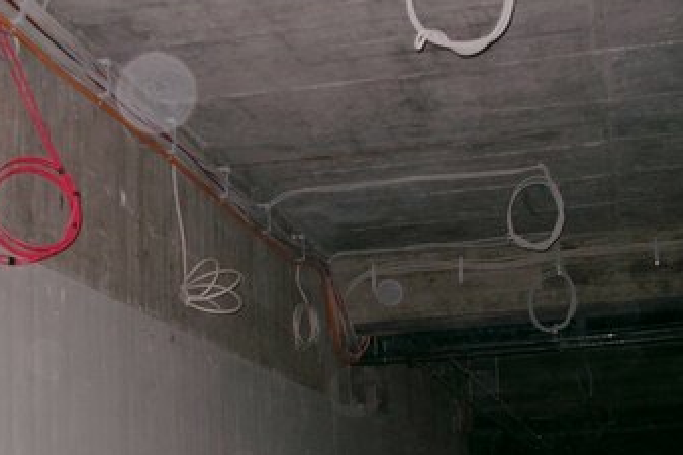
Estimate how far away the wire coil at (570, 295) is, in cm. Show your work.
Endpoints: (556, 265), (556, 336)
Real span ≈ 36.9 cm
Span in pixels = 336 - 265 = 71 px
Focal length ≈ 1290 px
Distance = focal length * real span / span in pixels = 1290 * 36.9 / 71 = 670.4 cm
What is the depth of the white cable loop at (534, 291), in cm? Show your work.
Endpoints: (554, 266), (554, 336)
Real span ≈ 36.0 cm
Span in pixels = 336 - 266 = 70 px
Distance = focal length * real span / span in pixels = 1290 * 36.0 / 70 = 663.4 cm
